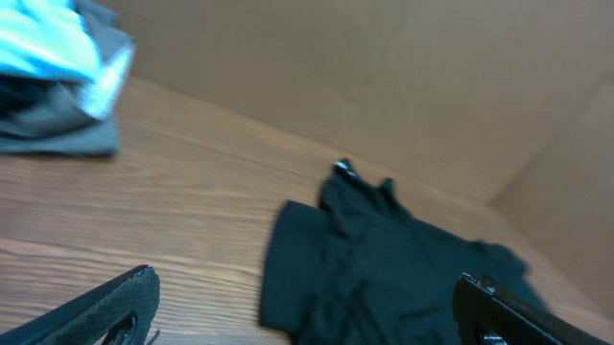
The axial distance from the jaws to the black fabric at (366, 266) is 24.2 cm.
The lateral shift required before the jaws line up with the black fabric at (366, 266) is 7.5 cm to the right.
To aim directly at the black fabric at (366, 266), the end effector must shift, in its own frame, down.
